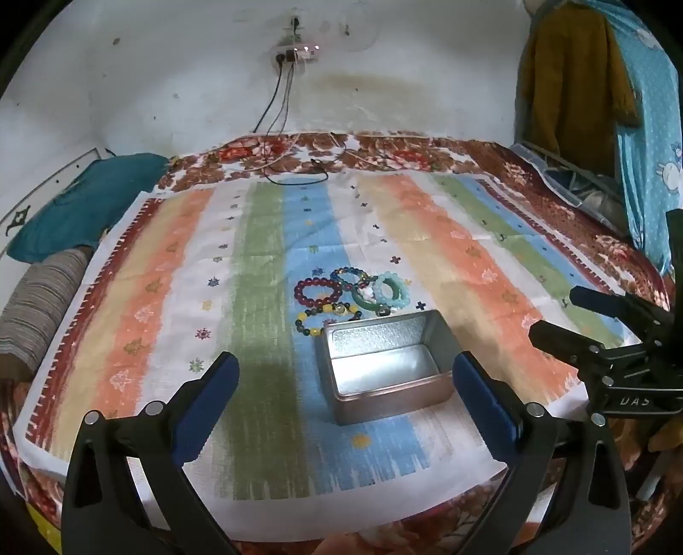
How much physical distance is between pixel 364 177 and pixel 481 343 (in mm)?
614

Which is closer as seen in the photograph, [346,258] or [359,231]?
[346,258]

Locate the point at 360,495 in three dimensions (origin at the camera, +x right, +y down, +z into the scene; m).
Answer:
(0.014, 0.201, 0.186)

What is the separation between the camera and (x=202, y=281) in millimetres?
416

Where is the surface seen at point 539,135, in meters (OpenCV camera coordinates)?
(0.969, -0.730, 0.893)

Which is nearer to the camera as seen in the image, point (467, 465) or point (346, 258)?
point (467, 465)

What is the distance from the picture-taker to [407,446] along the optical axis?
229mm

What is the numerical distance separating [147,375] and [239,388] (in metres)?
0.144

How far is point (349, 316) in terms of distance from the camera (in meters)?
0.383

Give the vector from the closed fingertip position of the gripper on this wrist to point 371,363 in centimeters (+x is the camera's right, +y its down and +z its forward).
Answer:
(3.3, 6.8, 18.9)

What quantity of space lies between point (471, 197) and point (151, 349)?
2.995 feet

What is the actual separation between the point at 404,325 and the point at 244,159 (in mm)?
881

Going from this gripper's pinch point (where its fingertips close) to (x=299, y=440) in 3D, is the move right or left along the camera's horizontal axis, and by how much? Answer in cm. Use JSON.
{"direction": "left", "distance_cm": 4.8}

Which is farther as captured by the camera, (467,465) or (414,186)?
(414,186)

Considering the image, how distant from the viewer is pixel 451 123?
1.024m

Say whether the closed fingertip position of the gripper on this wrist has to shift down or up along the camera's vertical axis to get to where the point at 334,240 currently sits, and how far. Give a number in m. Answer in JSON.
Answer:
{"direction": "up", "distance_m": 0.116}

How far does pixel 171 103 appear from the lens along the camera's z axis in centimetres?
71.8

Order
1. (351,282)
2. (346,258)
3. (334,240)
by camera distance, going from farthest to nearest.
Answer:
(334,240) → (346,258) → (351,282)

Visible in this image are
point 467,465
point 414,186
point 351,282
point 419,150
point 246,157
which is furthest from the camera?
point 419,150

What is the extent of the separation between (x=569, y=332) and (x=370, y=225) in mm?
488

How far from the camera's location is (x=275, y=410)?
0.259 m

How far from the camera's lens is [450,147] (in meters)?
0.998

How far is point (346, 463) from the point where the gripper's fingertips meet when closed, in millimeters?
169

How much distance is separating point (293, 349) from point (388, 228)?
1.145 feet

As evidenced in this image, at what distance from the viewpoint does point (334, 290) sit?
1.380 feet

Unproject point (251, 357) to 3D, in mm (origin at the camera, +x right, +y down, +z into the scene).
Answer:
(-120, 97, 311)

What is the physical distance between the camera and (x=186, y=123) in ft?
2.622
